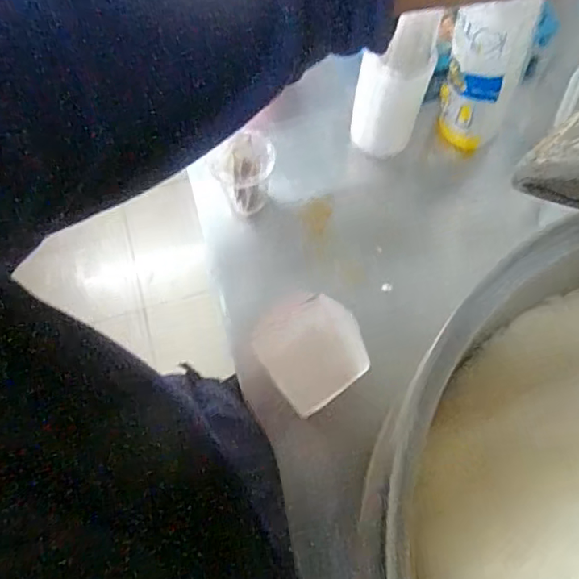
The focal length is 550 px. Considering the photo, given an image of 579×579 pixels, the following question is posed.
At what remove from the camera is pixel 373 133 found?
787 mm

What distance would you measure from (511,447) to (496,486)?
1.20 inches

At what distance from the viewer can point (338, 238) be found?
789 mm

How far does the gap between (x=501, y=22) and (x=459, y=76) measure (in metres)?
0.10

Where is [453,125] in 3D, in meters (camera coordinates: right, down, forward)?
(0.234, -0.234, 0.783)

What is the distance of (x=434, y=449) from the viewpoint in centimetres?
40.9

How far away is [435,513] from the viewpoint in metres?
0.40

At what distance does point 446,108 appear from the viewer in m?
0.78

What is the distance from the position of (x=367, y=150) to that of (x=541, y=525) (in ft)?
1.89

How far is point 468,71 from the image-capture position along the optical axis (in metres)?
0.69

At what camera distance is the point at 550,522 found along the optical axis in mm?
385

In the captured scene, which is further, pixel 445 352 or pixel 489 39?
pixel 489 39

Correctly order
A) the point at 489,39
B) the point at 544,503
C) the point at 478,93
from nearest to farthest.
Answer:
the point at 544,503, the point at 489,39, the point at 478,93

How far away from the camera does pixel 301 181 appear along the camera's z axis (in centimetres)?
83.2

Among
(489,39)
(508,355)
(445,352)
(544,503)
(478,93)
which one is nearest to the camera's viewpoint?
(445,352)

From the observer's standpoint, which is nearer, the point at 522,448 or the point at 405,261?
the point at 522,448

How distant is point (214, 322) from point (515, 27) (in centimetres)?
51.3

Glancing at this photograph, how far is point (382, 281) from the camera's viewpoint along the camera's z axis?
0.76m

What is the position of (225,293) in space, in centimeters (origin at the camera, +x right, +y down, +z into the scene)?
(-8.8, 0.5, 75.3)

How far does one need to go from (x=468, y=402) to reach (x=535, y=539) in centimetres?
10.2

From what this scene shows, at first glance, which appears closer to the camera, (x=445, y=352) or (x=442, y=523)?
(x=445, y=352)

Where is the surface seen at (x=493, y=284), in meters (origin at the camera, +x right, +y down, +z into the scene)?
(0.131, -0.003, 0.352)

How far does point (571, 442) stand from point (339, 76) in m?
0.61
